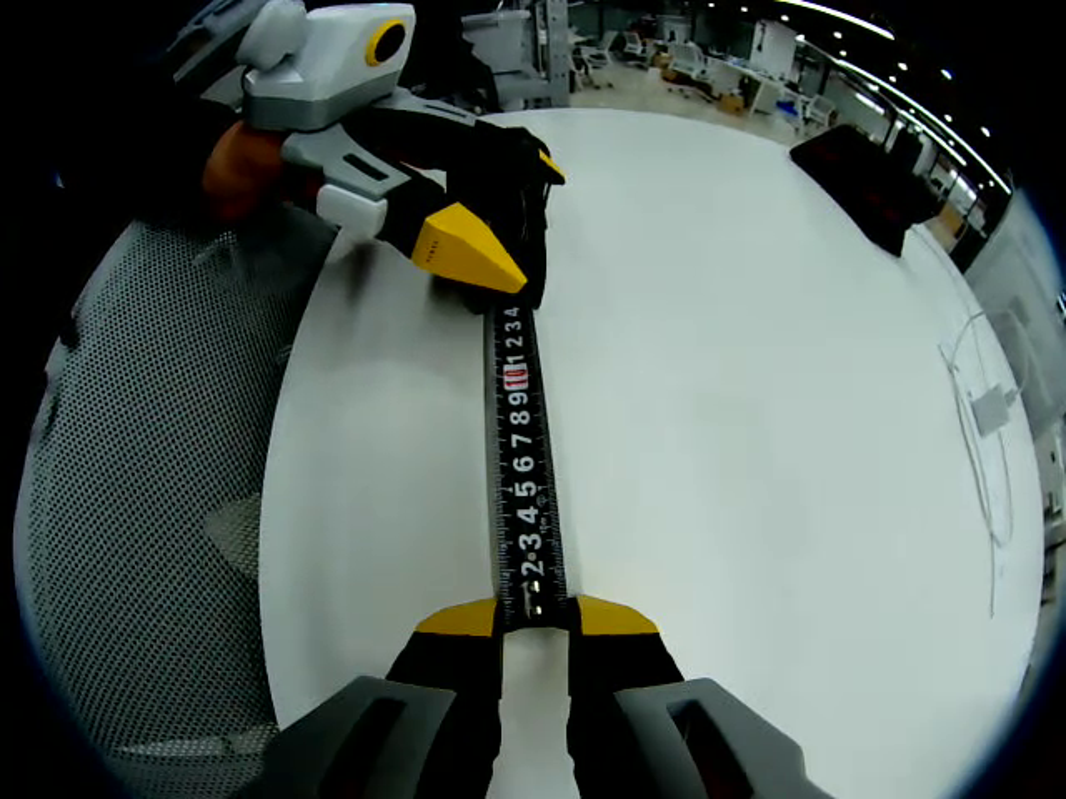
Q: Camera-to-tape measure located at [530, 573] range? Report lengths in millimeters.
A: Roughly 107 mm.
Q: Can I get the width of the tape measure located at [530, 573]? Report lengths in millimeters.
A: Probably around 23 mm.
